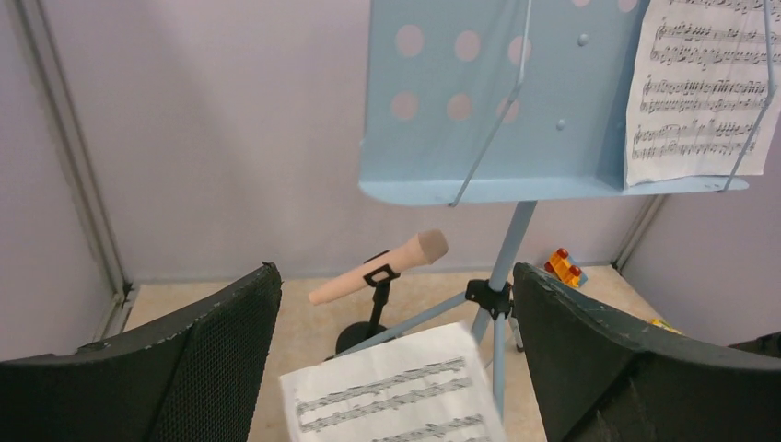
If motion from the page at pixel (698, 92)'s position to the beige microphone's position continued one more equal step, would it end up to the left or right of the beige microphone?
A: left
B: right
A
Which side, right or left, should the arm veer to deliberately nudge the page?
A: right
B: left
A
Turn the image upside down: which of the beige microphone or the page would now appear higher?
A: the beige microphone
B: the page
A
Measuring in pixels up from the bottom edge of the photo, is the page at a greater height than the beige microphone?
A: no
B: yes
B
